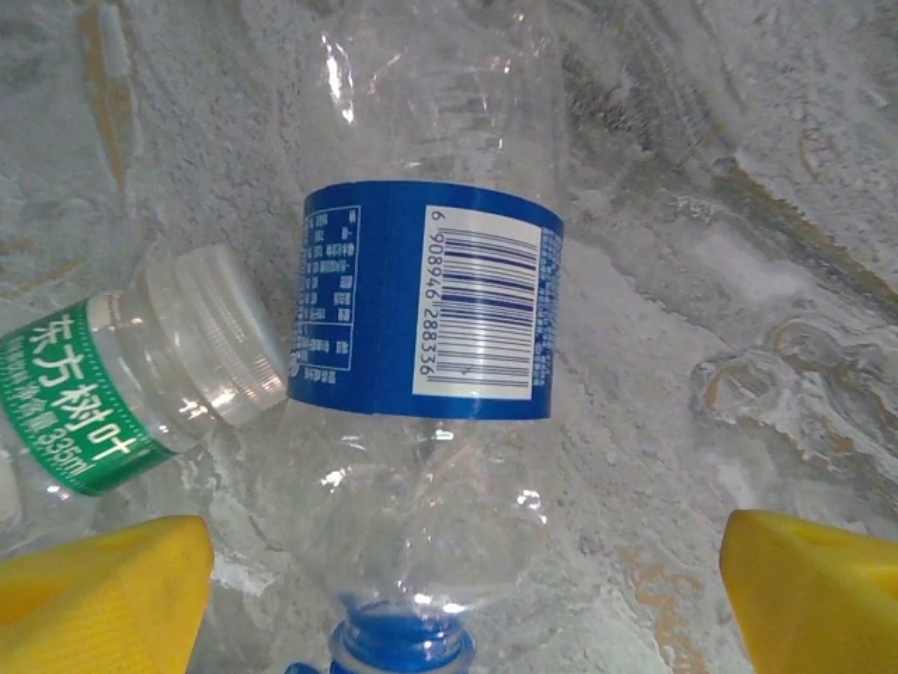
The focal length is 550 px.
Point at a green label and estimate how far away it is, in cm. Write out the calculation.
Position in the image: (84, 386)
Edges: (27, 325), (118, 482)
Apparent size = √((118 − 27)² + (482 − 325)²) = 181 px
Actual size ≈ 3.7 cm
Depth = focal length × actual size / apparent size = 550 × 3.7 / 181 = 11.2 cm
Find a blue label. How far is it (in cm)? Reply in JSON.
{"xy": [421, 295], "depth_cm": 9.6}
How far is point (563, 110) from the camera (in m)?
0.16
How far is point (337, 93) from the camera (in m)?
0.15
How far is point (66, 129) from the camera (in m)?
0.14
